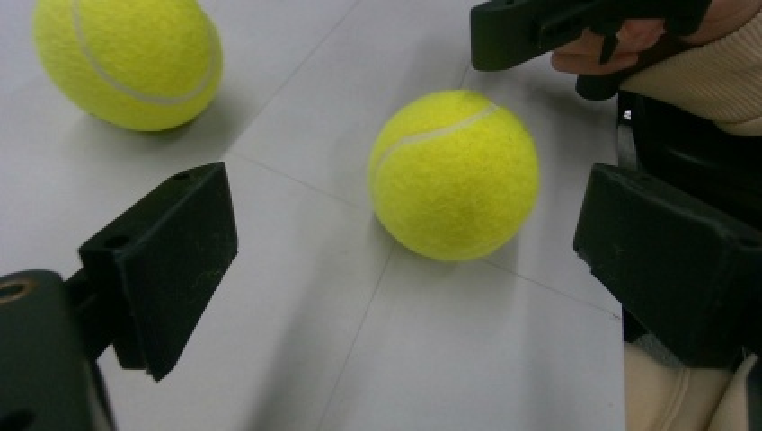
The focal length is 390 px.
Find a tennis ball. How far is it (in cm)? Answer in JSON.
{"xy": [453, 171], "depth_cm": 12.8}
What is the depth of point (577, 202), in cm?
21.3
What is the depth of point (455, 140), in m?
0.129
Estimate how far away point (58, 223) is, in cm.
15.1
